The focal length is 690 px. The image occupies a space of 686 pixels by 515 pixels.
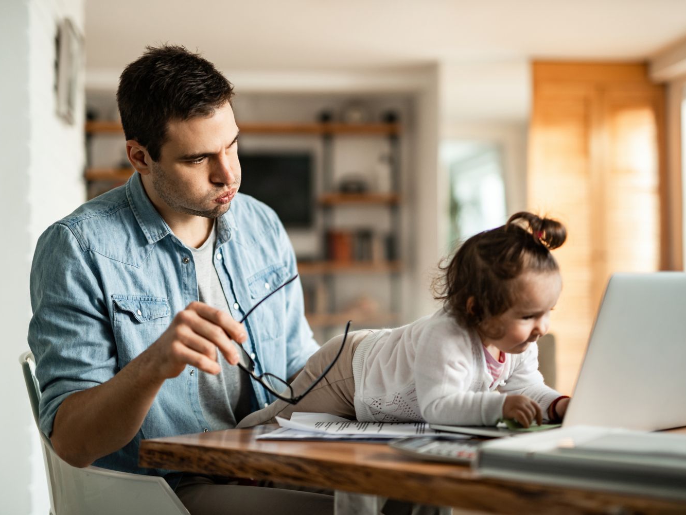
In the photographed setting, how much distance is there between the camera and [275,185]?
270 inches

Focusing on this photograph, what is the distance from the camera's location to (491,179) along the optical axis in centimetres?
698

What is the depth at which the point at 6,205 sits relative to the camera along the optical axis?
2510 millimetres

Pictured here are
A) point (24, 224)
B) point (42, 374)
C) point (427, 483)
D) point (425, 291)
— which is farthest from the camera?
point (425, 291)

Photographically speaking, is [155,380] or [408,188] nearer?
[155,380]

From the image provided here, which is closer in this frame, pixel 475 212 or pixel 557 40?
pixel 557 40

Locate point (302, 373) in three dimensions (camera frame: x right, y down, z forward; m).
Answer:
(-0.07, 0.20, 1.21)

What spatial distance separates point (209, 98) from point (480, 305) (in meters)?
0.65

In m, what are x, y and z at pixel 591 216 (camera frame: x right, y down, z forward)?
(2.13, -0.36, 5.92)

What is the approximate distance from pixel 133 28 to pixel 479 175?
3645mm

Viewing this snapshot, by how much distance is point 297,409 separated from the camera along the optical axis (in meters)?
1.15

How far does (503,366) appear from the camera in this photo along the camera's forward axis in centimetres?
105

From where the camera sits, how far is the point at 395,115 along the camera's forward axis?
685cm

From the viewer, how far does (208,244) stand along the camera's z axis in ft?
4.68

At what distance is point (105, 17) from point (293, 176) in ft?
8.08

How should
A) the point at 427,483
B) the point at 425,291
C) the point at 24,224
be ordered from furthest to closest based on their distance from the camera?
the point at 425,291
the point at 24,224
the point at 427,483

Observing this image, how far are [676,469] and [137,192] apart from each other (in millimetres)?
1081

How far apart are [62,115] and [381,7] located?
243 centimetres

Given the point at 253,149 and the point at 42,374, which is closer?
the point at 42,374

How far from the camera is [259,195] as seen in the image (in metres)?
6.87

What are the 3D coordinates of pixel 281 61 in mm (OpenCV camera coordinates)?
(-542, -1723, 6068)

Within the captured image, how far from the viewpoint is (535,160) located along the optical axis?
5.88 metres

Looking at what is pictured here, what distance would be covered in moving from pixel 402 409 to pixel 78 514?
0.54 meters
